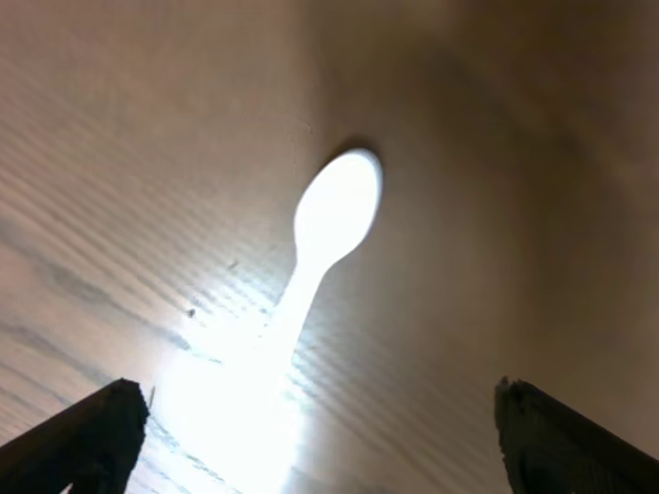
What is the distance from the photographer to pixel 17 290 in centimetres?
22.7

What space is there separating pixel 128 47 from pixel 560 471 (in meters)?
0.227

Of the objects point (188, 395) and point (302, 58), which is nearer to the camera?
point (302, 58)

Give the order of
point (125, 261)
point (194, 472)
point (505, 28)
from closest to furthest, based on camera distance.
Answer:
point (505, 28), point (125, 261), point (194, 472)

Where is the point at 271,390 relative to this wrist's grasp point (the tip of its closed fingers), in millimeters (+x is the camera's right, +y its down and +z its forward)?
(-27, 42, 140)

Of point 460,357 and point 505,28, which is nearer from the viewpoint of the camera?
point 505,28

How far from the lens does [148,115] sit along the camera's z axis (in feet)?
0.688

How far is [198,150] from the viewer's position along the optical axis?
0.213 meters

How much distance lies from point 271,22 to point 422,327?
163 millimetres

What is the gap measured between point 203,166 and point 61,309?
109 millimetres

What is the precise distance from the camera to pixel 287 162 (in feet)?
0.699

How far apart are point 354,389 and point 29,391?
7.01 inches

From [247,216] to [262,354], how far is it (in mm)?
73

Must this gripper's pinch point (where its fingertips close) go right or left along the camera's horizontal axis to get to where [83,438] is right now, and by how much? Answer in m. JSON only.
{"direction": "left", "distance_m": 0.037}

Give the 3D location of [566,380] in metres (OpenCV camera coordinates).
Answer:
(0.122, 0.069, 0.232)

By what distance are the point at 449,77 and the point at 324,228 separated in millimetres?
90

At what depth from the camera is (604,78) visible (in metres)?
0.204

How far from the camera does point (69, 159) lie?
0.214 metres

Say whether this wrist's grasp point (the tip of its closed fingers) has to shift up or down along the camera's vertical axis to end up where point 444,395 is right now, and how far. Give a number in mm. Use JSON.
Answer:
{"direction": "down", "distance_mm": 44}

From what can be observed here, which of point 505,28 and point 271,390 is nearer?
point 505,28

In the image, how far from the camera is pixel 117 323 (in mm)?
230

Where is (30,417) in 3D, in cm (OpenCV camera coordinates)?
(-16.6, 9.5, 24.1)

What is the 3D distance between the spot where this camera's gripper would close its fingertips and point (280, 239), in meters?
0.132

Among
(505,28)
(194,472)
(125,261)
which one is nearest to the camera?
(505,28)

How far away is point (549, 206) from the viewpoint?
0.708 ft

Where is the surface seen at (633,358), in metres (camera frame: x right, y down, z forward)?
(0.155, 0.057, 0.230)

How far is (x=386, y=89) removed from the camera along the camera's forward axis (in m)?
0.207
